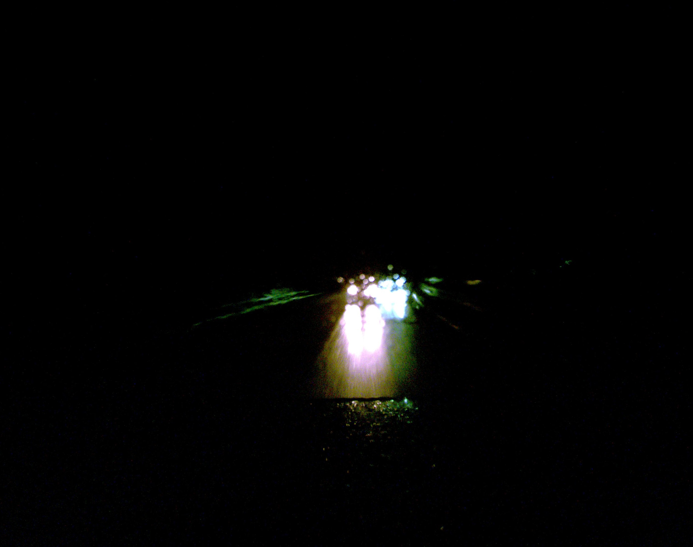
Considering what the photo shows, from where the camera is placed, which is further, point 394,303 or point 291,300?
point 291,300

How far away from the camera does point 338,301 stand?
1553cm

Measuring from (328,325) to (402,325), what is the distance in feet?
8.30

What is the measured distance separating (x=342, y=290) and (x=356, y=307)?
12.6 metres

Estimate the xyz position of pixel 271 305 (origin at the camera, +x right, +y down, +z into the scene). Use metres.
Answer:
(-4.30, 1.67, 13.64)

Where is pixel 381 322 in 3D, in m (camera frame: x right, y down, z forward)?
(1.24, 1.70, 9.01)

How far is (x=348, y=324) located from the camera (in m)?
8.73

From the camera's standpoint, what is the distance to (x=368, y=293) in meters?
15.3

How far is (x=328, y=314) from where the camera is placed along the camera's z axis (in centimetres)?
1042

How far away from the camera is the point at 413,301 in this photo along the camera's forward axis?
49.0ft

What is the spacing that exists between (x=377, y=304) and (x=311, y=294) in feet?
26.1

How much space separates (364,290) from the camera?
15.4 m

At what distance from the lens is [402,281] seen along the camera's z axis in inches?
1129

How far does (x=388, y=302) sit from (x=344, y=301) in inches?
107

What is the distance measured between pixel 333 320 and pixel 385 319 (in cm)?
207

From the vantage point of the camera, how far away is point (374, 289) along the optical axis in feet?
51.2

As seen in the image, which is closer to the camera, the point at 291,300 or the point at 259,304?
the point at 259,304

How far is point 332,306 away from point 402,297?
643 centimetres

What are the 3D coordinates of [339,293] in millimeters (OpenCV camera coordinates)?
(-695, 1561, 21430)

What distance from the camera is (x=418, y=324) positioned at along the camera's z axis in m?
8.24
